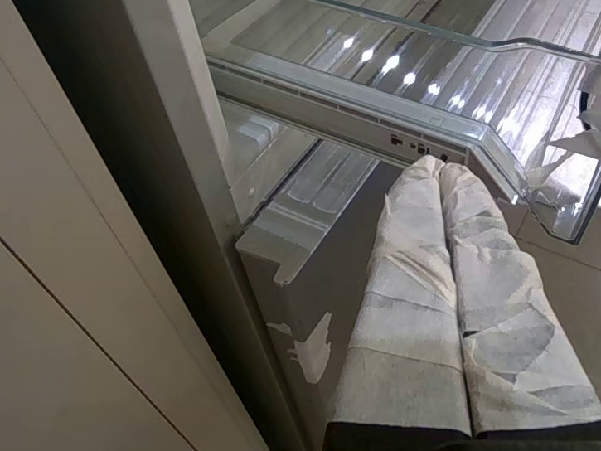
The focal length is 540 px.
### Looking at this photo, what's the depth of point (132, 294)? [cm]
~42.6 cm.

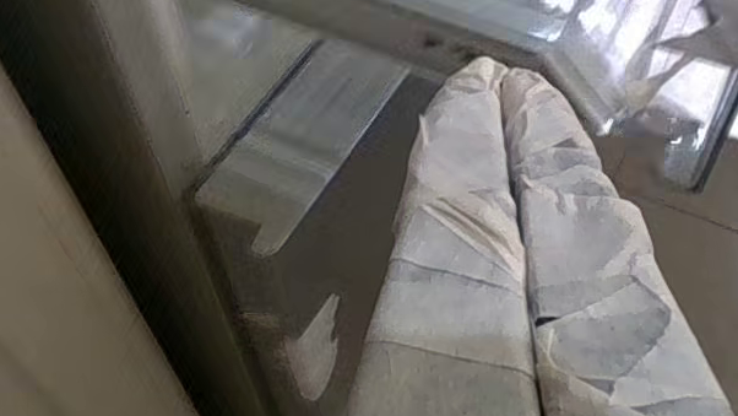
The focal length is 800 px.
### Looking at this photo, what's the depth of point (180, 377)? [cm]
~62.7 cm.

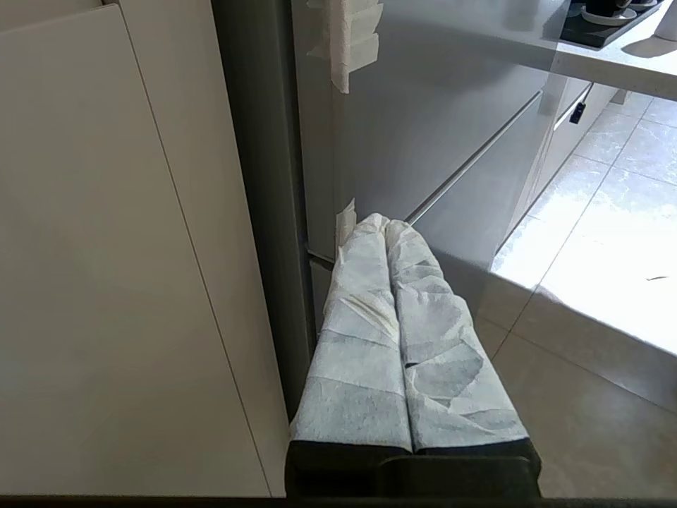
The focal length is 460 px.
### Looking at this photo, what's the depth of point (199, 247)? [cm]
~42.1 cm.

